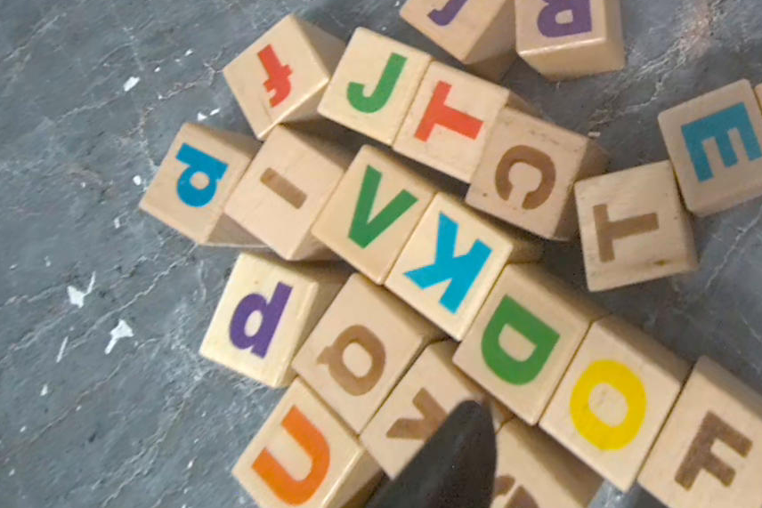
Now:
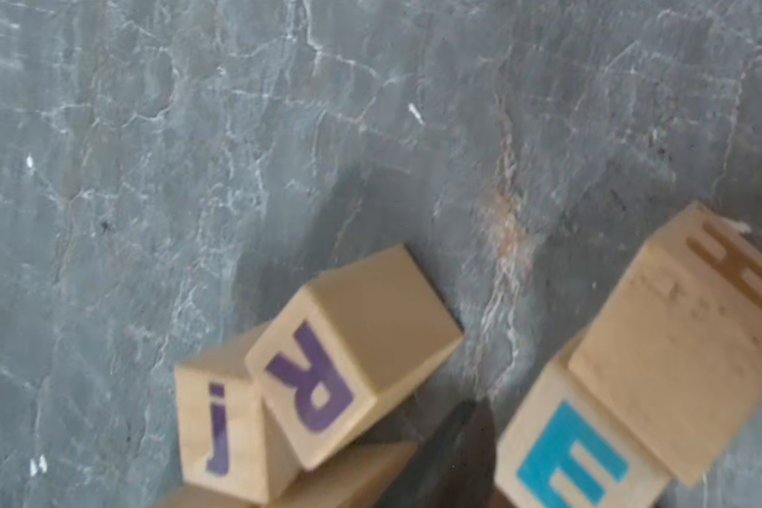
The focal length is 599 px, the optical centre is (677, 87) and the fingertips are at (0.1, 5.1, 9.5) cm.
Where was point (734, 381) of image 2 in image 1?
out of view
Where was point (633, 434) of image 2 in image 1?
out of view
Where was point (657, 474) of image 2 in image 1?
out of view
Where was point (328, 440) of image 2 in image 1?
[550, 44]
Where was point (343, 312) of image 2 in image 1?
out of view
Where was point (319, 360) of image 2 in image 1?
out of view
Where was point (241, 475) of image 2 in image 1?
[455, 32]
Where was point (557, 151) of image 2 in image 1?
out of view
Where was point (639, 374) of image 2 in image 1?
out of view
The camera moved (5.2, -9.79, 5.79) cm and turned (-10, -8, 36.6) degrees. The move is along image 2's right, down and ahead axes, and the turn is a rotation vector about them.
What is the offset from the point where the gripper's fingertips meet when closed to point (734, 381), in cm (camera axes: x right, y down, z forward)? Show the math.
Match in image 1: out of view, so can't triangulate
Depth by eye ~ 10.0 cm
Right of the camera ~ 1.0 cm
Down from the camera ~ 4.6 cm
Offset = (right, down, depth) - fingertips = (1.0, 4.6, 10.0) - (0.1, 5.1, 9.5) = (0.9, -0.5, 0.5) cm
Would the fingertips close on that exact spot? maybe
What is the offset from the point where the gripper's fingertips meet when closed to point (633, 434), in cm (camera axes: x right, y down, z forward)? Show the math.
Match in image 1: out of view, so can't triangulate
Depth by eye ~ 10.7 cm
Right of the camera ~ -0.8 cm
Down from the camera ~ 5.8 cm
Offset = (right, down, depth) - fingertips = (-0.8, 5.8, 10.7) - (0.1, 5.1, 9.5) = (-0.9, 0.7, 1.2) cm
Would the fingertips close on that exact spot? maybe
